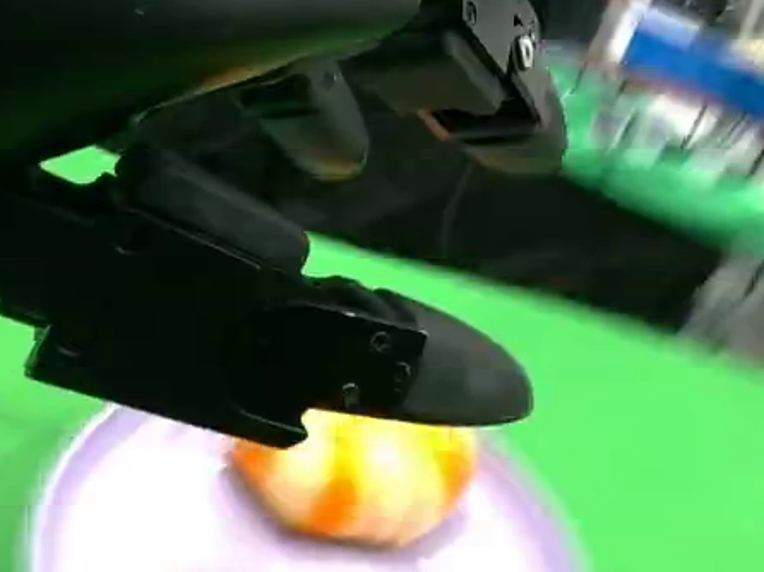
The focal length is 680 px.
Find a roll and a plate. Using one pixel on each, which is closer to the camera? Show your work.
Roll: at (360, 476), depth ≈ 24.8 cm
Plate: at (84, 531), depth ≈ 22.0 cm
Comparison: 22.0 < 24.8
Closer: plate
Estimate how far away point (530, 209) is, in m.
0.90
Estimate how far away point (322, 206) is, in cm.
86.1
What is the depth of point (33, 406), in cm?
27.4
